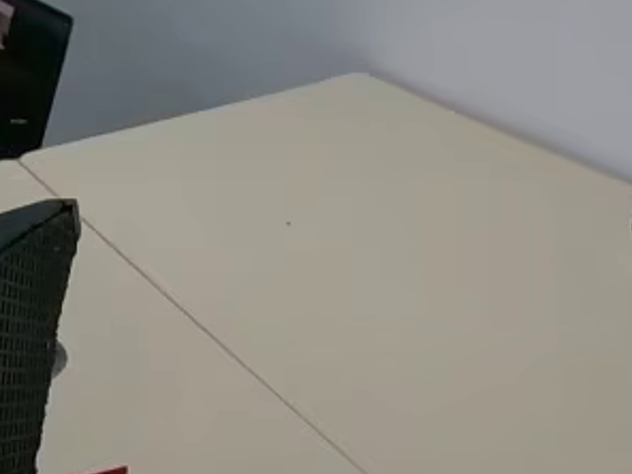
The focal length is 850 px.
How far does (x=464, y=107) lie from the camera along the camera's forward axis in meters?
0.782

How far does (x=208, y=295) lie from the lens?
49.9cm

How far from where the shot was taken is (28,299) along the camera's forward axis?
85 mm

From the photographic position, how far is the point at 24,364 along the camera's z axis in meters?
0.084

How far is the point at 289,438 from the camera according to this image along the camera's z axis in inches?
15.99

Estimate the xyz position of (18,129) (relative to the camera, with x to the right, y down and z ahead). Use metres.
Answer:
(-0.303, -0.109, 0.838)

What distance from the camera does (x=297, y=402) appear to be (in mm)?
429

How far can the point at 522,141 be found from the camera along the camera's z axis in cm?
73.1

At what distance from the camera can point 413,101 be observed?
0.792m

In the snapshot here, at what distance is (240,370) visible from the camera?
44.5 cm
